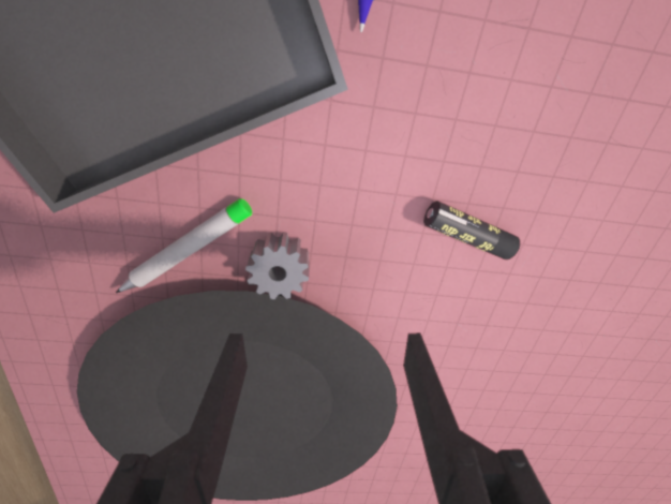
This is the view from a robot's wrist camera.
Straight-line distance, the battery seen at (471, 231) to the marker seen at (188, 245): 18.2 cm.
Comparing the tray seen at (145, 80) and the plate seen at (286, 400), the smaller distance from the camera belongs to the tray.
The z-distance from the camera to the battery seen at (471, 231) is 22.7 cm.
